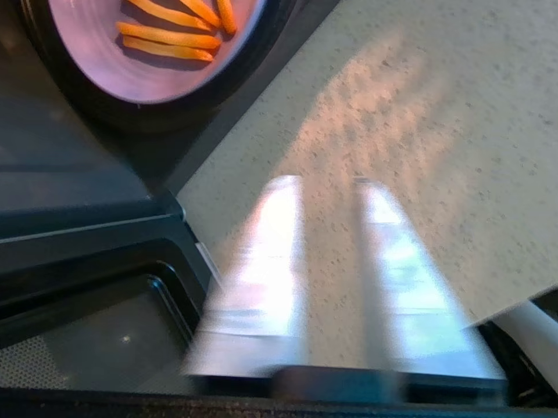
The z-distance from the camera to pixel column 106, row 81 is 11.2 inches.
In this image, the depth of pixel column 526, row 149 is roughly 9.2 inches.
Pixel column 530, row 202 has a depth from the camera of 9.2 inches.
Pixel column 352, row 39 is at a depth of 11.0 inches.
Looking at pixel column 382, row 156 and pixel column 5, row 50, the one further back is pixel column 5, row 50.
As the crow flies, pixel column 526, row 149 to pixel column 5, row 50 is 16.6 inches.
